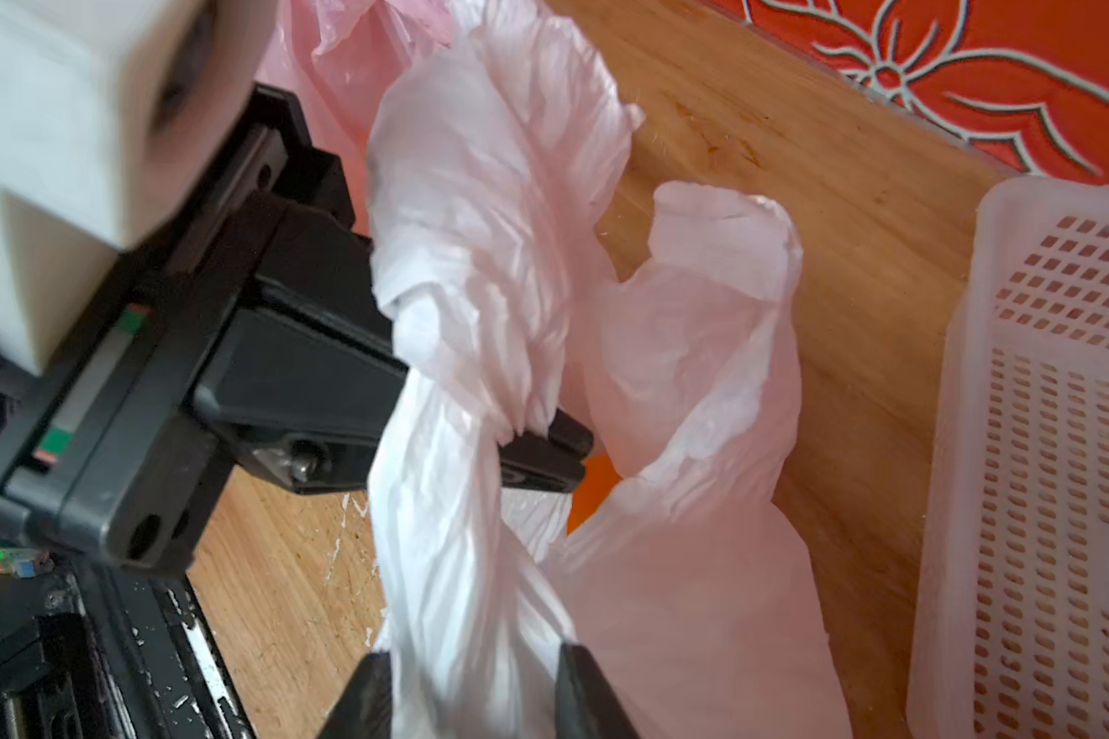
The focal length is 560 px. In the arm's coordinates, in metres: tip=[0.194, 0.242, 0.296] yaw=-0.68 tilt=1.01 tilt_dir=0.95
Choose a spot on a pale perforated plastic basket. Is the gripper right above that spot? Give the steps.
Pale perforated plastic basket: at (1107, 673)
Where the gripper would land: (480, 680)
Offset right in the image ≈ 0.329 m
Offset up in the image ≈ 0.021 m
Image right, in the arm's axes = (cos(yaw), sin(yaw)) = (cos(-0.68), sin(-0.68)) = (0.778, -0.629)
Image up, in the arm's axes = (-sin(yaw), cos(yaw)) = (0.629, 0.778)
Move = offset right · image right + offset up · image up = 0.329 · (0.778, -0.629) + 0.021 · (0.629, 0.778) = (0.269, -0.191) m
New position = tip + move = (0.194, 0.242) + (0.269, -0.191) = (0.463, 0.051) m
Length of the move = √(0.269² + (-0.191)²) = 0.330 m
Lined up (within 0.02 m)? 0.330 ≥ 0.02, so no
